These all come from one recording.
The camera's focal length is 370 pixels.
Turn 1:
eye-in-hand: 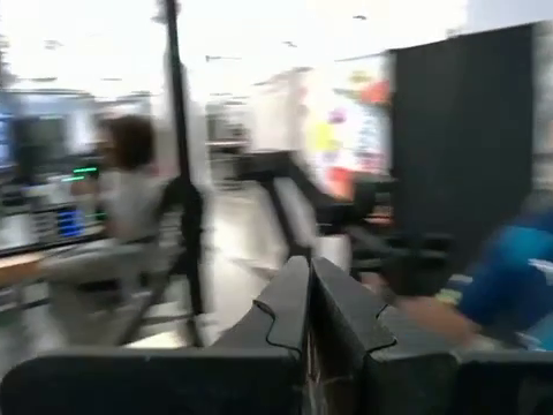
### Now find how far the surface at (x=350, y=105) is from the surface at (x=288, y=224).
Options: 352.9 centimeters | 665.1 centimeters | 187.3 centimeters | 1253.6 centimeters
187.3 centimeters

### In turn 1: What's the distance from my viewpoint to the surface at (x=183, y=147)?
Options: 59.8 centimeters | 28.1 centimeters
59.8 centimeters

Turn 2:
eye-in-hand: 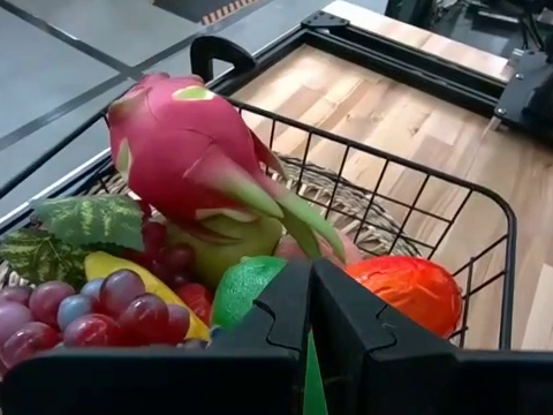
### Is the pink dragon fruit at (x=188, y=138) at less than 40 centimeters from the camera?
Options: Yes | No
Yes

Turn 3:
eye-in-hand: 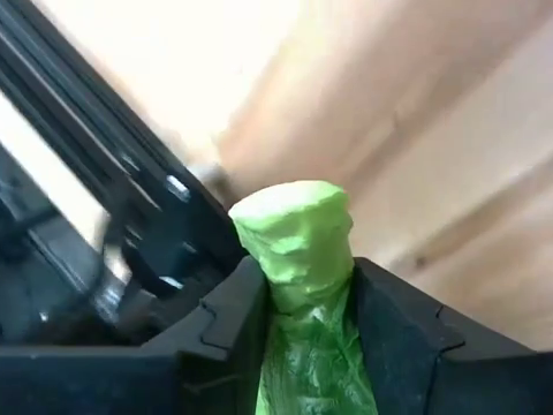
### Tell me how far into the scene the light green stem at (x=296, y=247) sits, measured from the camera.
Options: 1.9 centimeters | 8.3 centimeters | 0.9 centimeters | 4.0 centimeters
8.3 centimeters

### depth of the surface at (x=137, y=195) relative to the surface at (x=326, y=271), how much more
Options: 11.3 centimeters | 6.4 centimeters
11.3 centimeters

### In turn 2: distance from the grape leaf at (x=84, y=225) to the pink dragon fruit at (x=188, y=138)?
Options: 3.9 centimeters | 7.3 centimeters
7.3 centimeters

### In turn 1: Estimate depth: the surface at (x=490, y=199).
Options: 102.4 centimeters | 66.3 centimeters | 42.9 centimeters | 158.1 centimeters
158.1 centimeters

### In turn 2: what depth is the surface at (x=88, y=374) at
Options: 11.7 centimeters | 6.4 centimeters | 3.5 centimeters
3.5 centimeters

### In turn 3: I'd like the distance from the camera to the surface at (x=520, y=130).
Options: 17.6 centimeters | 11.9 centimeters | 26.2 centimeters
11.9 centimeters

